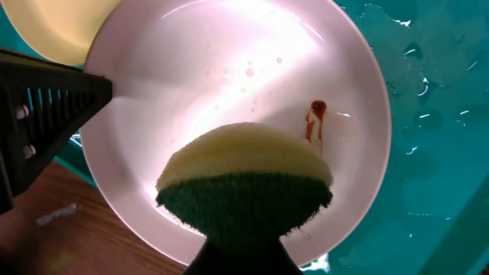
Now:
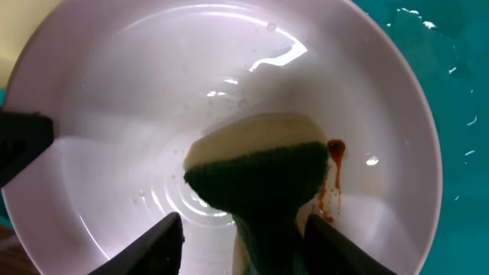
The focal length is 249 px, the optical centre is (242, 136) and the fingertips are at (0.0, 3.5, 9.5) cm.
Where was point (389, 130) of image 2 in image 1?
[357, 97]
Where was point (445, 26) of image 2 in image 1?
[401, 16]
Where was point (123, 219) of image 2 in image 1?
[157, 160]
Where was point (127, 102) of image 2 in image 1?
[164, 71]
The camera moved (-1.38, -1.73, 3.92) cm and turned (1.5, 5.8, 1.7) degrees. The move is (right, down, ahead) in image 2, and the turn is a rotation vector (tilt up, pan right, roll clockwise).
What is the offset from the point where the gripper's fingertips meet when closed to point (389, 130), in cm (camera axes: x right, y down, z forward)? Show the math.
In image 1: (357, 97)
Lens distortion: small
Corrected for the turn = (357, 97) rotated by (-1.5, -5.8, -1.7) degrees = (326, 102)
Disparity in x = 326 − 389 = -63 px
Pixels from centre = 326 − 242 = 84 px
Depth = (focal length × move right − pixels from centre × move ahead) ÷ disparity = (249 × (-1.38) − 84 × 3.92) ÷ (-63) = (-343.62 − 329.28) ÷ (-63) = -672.9 ÷ (-63) = 10.7 cm
Right of the camera = (x − centre x) × depth ÷ focal length = (389 − 242) × 10.7 ÷ 249 = 6.3 cm
Down from the camera = (y − centre y) × depth ÷ focal length = (130 − 136) × 10.7 ÷ 249 = -0.3 cm
From the fingertips = (right, down, depth) − fingertips = (6.3, -0.3, 10.7) − (0.0, 3.5, 9.5) = (6.3, -3.8, 1.2) cm
Between the fingers? no
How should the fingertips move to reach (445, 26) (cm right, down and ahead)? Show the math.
In image 1: (401, 16)
Lens distortion: small
Corrected for the turn = (401, 16) rotated by (-1.5, -5.8, -1.7) degrees = (363, 26)
Disparity in x = 363 − 445 = -82 px
Pixels from centre = 363 − 242 = 121 px
Depth = (focal length × move right − pixels from centre × move ahead) ÷ disparity = (249 × (-1.38) − 121 × 3.92) ÷ (-82) = (-343.62 − 474.32) ÷ (-82) = -817.94 ÷ (-82) = 10.0 cm
Right of the camera = (x − centre x) × depth ÷ focal length = (445 − 242) × 10.0 ÷ 249 = 8.2 cm
Down from the camera = (y − centre y) × depth ÷ focal length = (26 − 136) × 10.0 ÷ 249 = -4.4 cm
From the fingertips = (right, down, depth) − fingertips = (8.2, -4.4, 10.0) − (0.0, 3.5, 9.5) = (8.2, -7.9, 0.5) cm
Between the fingers? no
